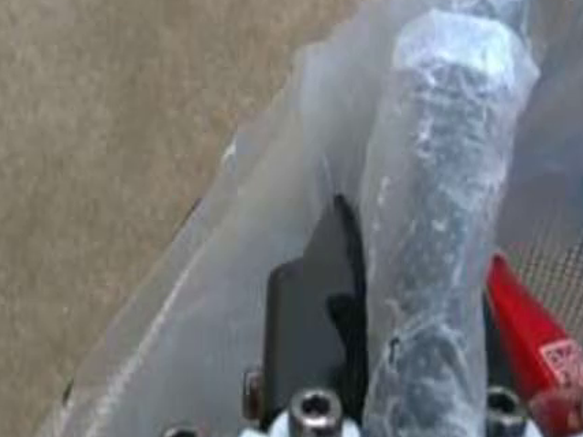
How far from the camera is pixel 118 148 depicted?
1.978 feet

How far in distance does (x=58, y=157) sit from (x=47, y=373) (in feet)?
0.528

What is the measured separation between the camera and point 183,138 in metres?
0.620

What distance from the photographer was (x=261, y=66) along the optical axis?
68.3 centimetres

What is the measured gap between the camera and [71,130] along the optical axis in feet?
1.981

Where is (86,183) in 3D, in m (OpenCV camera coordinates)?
(-0.174, -0.022, 0.578)

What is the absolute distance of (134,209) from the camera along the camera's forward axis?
0.571 m

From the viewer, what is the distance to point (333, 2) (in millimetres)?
753

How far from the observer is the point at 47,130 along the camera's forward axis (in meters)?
0.600

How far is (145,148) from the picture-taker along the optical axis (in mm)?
607

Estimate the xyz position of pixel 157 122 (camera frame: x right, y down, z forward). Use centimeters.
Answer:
(-12.2, -6.7, 62.5)

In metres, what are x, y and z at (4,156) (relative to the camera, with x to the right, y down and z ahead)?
(-0.244, -0.040, 0.578)

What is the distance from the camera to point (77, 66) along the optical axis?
0.645m
